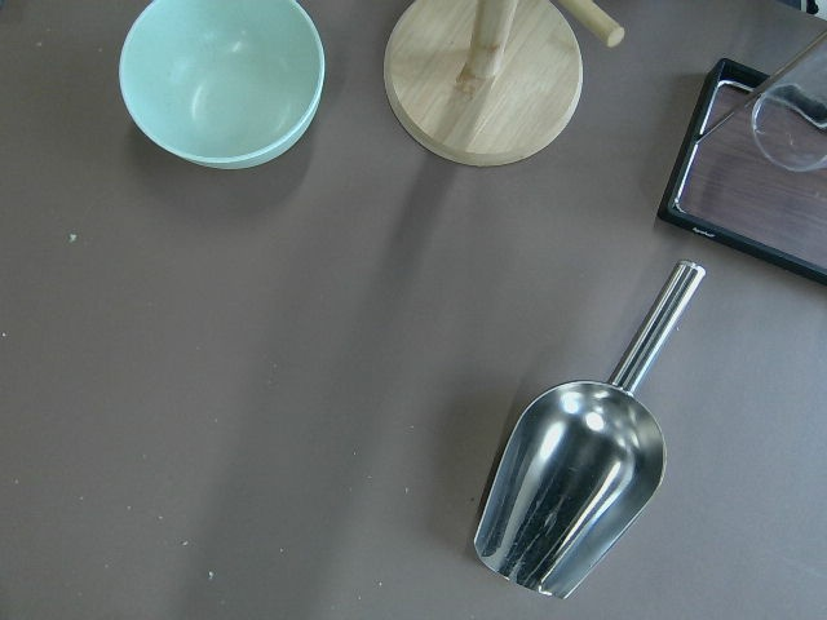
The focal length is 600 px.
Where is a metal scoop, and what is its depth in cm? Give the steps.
Position in the image: (584, 457)
Opposite edges: (554, 387), (663, 466)
Apparent size = sqrt((663 - 554)**2 + (466 - 387)**2) = 135 px
Physical size ~ 8.3 cm
Distance from the camera = focal length * physical size / apparent size = 600 * 8.3 / 135 = 36.9 cm
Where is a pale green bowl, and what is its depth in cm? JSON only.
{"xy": [222, 76], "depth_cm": 43.7}
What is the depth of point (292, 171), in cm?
44.2
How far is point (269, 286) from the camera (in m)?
0.428
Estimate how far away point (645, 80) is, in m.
0.459
